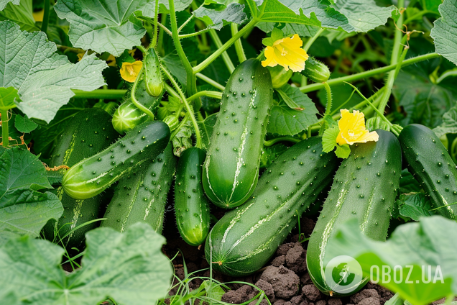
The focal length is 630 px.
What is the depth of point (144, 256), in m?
0.446
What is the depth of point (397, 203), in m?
0.590
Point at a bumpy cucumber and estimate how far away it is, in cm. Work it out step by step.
Location: (359, 201)
Opposite edges: (317, 286), (391, 134)
Apparent size = √((391 − 317)² + (286 − 134)²) = 169 px
True size ≈ 15.3 cm
Distance = focal length × true size / apparent size = 630 × 15.3 / 169 = 57.0 cm
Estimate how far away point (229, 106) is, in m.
0.595
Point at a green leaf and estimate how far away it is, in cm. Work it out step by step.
Location: (291, 116)
Opposite edges: (271, 132), (309, 98)
Apparent size = √((309 − 271)² + (132 − 98)²) = 51 px
True size ≈ 5.2 cm
Distance = focal length × true size / apparent size = 630 × 5.2 / 51 = 64.2 cm
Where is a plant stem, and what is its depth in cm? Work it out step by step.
Location: (367, 73)
Opposite edges: (301, 90), (439, 55)
Apparent size = √((439 − 301)² + (90 − 55)²) = 142 px
True size ≈ 15.4 cm
Distance = focal length × true size / apparent size = 630 × 15.4 / 142 = 68.3 cm
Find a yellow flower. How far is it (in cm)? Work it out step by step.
Location: (286, 54)
Opposite edges: (265, 56), (305, 52)
Apparent size = √((305 − 265)² + (56 − 52)²) = 40 px
True size ≈ 3.8 cm
Distance = focal length × true size / apparent size = 630 × 3.8 / 40 = 59.9 cm
